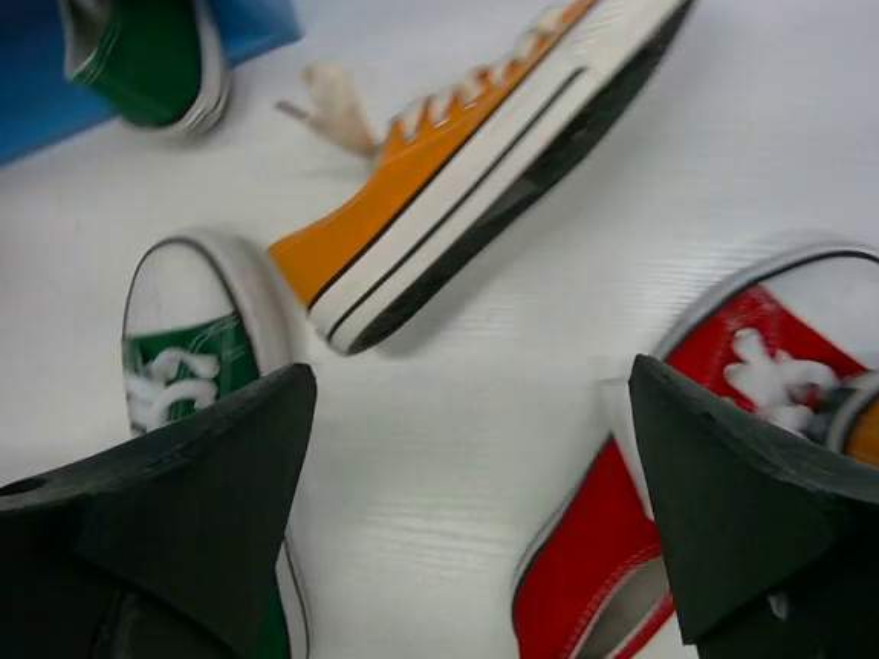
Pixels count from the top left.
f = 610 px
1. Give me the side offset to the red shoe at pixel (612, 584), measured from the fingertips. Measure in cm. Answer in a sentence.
Lining my fingers up with the red shoe at pixel (612, 584) takes a sideways move of 5.7 cm right.
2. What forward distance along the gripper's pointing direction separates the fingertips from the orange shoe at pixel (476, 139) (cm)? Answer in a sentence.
In the gripper's forward direction, the gap from the tips to the orange shoe at pixel (476, 139) measures 13.0 cm.
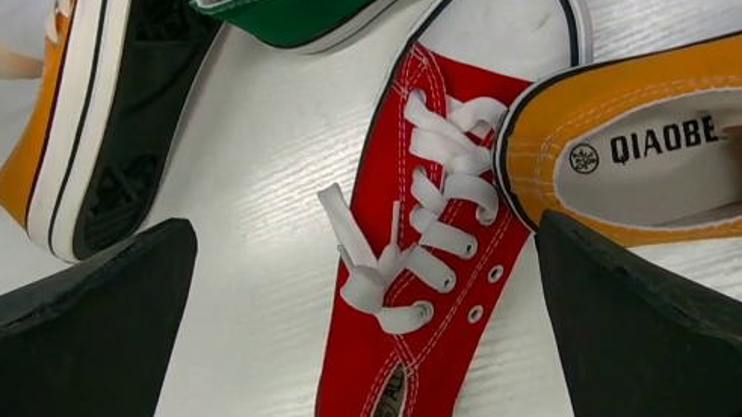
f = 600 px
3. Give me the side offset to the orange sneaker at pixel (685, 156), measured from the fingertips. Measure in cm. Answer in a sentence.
Lining my fingers up with the orange sneaker at pixel (685, 156) takes a sideways move of 11.6 cm right.
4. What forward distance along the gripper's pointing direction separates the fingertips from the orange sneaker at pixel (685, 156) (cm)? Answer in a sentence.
In the gripper's forward direction, the gap from the tips to the orange sneaker at pixel (685, 156) measures 5.8 cm.
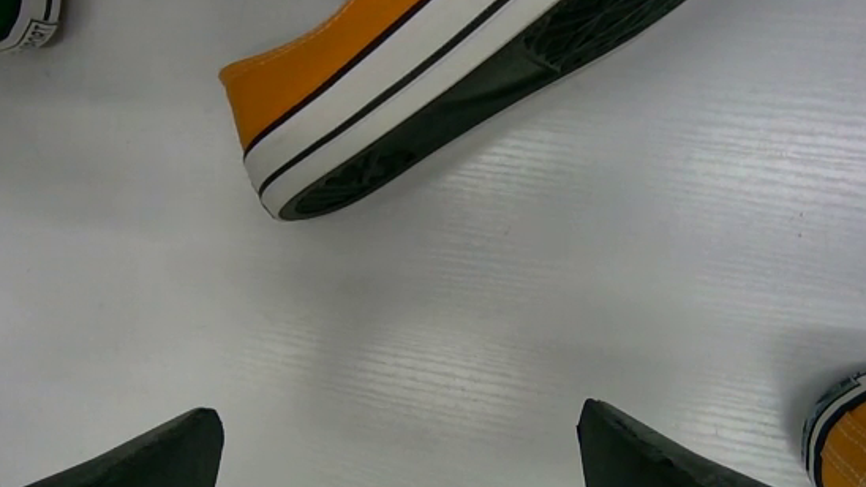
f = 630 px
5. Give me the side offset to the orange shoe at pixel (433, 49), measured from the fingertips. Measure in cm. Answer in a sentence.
Lining my fingers up with the orange shoe at pixel (433, 49) takes a sideways move of 1.0 cm right.
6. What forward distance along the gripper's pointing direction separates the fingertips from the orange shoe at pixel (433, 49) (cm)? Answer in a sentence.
In the gripper's forward direction, the gap from the tips to the orange shoe at pixel (433, 49) measures 11.4 cm.
